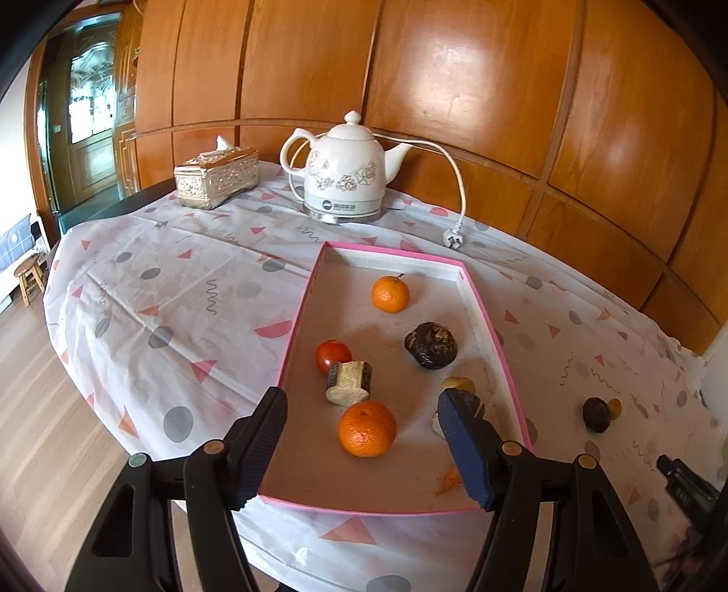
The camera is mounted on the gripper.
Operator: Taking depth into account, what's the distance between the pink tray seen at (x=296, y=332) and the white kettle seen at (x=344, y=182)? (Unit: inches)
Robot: 11.5
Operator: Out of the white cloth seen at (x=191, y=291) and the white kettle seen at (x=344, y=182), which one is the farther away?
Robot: white kettle
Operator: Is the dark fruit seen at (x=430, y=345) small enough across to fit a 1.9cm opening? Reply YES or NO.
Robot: NO.
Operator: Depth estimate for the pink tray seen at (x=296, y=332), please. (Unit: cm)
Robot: 23.0
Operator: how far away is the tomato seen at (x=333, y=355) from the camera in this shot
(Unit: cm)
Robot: 21.6
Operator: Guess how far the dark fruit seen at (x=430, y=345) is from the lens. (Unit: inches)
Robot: 9.3
